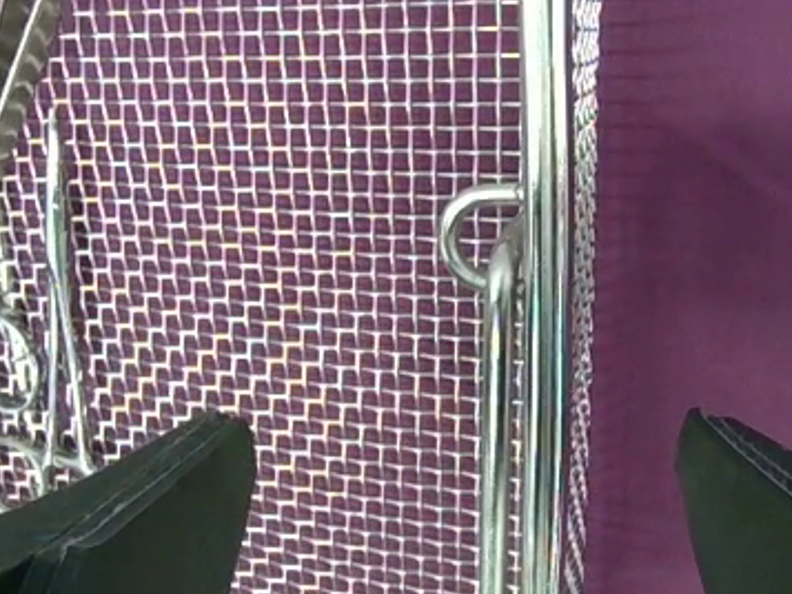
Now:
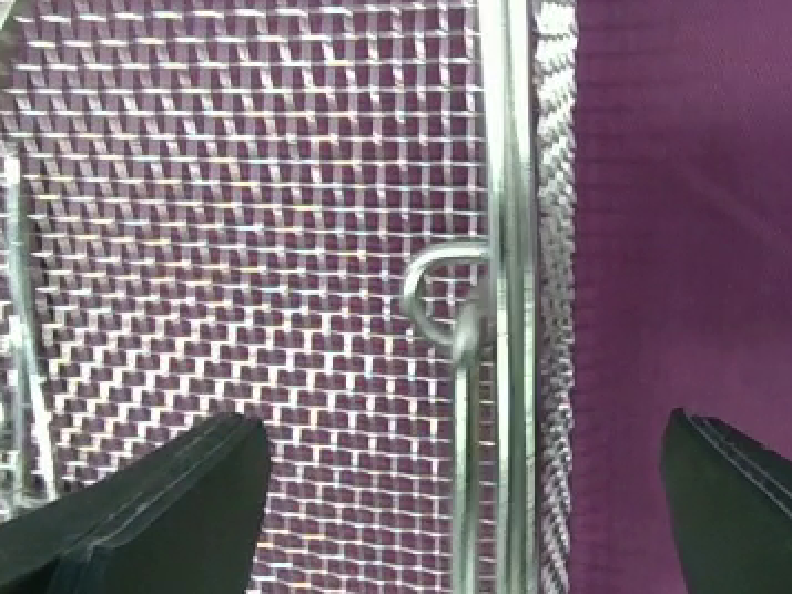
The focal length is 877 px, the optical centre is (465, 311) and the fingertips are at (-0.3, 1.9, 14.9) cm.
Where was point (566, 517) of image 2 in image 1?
[585, 472]
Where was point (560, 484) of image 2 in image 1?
[582, 436]
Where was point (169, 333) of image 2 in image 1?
[200, 295]
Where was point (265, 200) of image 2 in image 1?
[296, 164]
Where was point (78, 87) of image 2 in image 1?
[117, 55]
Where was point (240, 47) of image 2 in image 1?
[276, 16]
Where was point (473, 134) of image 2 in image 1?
[502, 99]
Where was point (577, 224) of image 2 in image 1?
[599, 188]
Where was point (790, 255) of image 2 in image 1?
out of view
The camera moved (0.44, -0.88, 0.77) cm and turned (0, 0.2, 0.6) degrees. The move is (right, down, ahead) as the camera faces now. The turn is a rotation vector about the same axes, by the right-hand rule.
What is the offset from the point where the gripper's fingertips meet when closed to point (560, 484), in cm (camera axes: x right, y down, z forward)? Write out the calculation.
Same point in image 1: (582, 436)
Lens distortion: small
Corrected for the turn = (582, 436) rotated by (0, -0.2, -0.6) degrees = (580, 435)
Parallax in y = 435 - 484 = -49 px
Pixels from centre = 435 - 311 = 124 px
Depth = (focal length × move down - pixels from centre × move ahead) / parallax = (877 × (-0.88) - 124 × 0.77) / (-49) = (-771.76 - 95.48) / (-49) = -867.24 / (-49) = 17.7 cm
Right of the camera = (x - centre x) × depth / focal length = (560 - 465) × 17.7 / 877 = 1.9 cm
Down from the camera = (y - centre y) × depth / focal length = (484 - 311) × 17.7 / 877 = 3.5 cm
Offset = (right, down, depth) - fingertips = (1.9, 3.5, 17.7) - (-0.3, 1.9, 14.9) = (2.2, 1.6, 2.8) cm
Is that point where the fingertips would close? no
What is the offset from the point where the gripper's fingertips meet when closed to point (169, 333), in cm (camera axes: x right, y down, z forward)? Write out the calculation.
Same point in image 1: (200, 295)
Lens distortion: small
Corrected for the turn = (200, 295) rotated by (0, -0.2, -0.6) degrees = (197, 298)
Parallax in y = 298 - 333 = -35 px
Pixels from centre = 298 - 311 = -13 px
Depth = (focal length × move down - pixels from centre × move ahead) / parallax = (877 × (-0.88) - (-13) × 0.77) / (-35) = (-771.76 - (-10.01)) / (-35) = -761.75 / (-35) = 21.8 cm
Right of the camera = (x - centre x) × depth / focal length = (169 - 465) × 21.8 / 877 = -7.4 cm
Down from the camera = (y - centre y) × depth / focal length = (333 - 311) × 21.8 / 877 = 0.5 cm
Offset = (right, down, depth) - fingertips = (-7.4, 0.5, 21.8) - (-0.3, 1.9, 14.9) = (-7.1, -1.4, 6.9) cm
Is that point where the fingertips would close? no
